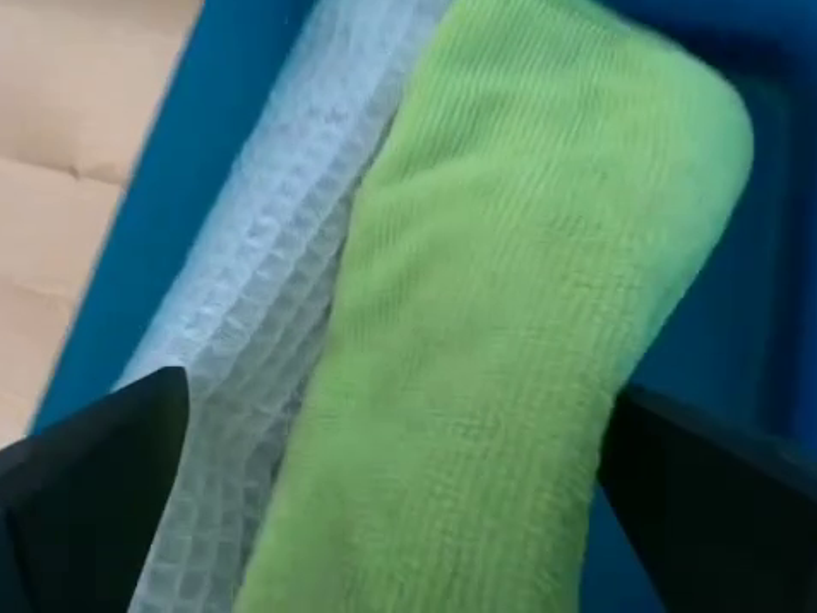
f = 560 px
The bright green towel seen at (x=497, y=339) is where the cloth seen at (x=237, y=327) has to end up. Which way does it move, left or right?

Right

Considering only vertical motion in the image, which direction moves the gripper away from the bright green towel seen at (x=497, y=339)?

Down

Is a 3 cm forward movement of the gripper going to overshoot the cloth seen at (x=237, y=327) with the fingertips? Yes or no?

Yes

